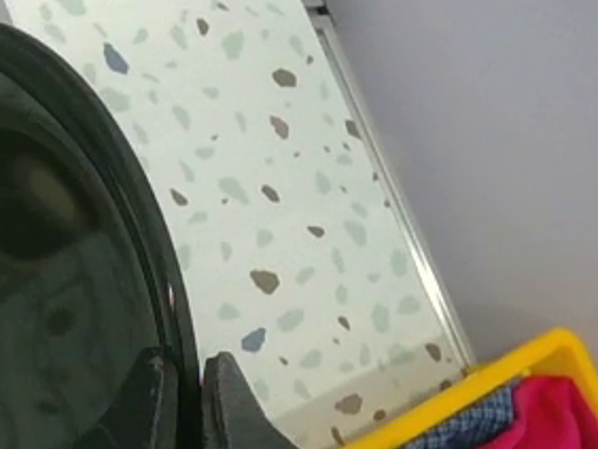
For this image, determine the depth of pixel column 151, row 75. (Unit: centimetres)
Around 50.4cm.
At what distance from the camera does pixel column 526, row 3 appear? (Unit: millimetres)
The depth is 549mm.
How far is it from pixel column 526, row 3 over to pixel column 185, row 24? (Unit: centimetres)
Straight line: 21.4cm.
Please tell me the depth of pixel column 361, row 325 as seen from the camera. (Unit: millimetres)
Estimated at 528mm.
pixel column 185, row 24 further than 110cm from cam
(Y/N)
N
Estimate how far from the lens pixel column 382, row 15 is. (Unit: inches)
25.0in, roughly.
